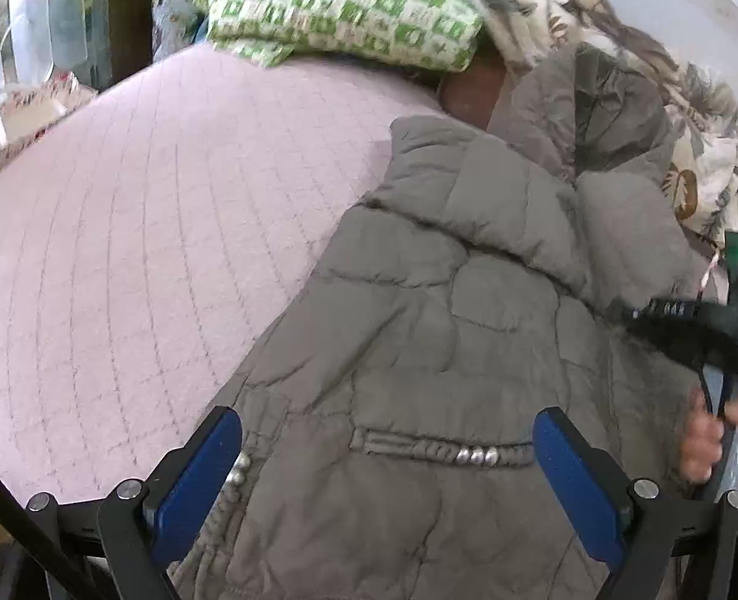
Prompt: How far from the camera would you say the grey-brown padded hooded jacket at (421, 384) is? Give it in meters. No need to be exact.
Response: 0.21 meters

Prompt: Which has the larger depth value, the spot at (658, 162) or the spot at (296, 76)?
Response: the spot at (296, 76)

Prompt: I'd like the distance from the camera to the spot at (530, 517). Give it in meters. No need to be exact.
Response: 0.18 meters

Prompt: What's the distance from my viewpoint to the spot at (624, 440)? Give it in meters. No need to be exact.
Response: 0.22 meters

